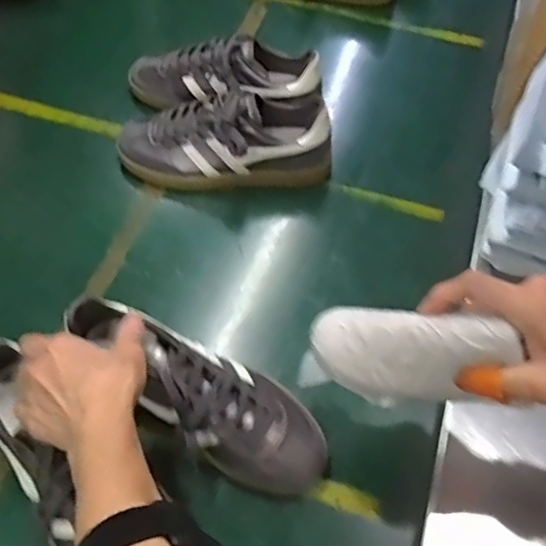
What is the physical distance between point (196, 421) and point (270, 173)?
1.072 ft

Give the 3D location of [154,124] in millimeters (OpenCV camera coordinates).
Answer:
(-139, -174, 680)

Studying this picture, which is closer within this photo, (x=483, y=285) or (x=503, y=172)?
(x=483, y=285)

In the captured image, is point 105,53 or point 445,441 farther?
point 105,53

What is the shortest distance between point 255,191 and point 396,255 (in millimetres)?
187

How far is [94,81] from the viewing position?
96.9 cm

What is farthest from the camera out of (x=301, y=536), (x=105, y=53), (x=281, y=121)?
(x=105, y=53)

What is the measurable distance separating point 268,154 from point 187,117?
0.105 metres

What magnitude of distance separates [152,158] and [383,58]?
1.345 ft

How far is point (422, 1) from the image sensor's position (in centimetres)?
96.2

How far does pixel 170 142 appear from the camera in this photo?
2.202 feet

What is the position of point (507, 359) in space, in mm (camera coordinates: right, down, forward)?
(147, 55, 363)

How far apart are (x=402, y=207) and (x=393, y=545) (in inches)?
14.49

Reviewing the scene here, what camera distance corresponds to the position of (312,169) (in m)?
0.694

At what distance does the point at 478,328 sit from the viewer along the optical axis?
0.370m

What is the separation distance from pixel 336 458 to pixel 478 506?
12.9 centimetres

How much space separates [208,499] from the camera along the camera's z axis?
0.514 meters

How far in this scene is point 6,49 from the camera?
0.916m

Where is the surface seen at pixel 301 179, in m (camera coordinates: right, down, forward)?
(0.035, -0.113, 0.700)

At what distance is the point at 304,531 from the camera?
1.682 ft

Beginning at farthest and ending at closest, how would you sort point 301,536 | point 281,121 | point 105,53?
1. point 105,53
2. point 281,121
3. point 301,536

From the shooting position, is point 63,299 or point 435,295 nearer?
point 435,295

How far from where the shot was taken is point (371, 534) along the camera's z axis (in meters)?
0.508
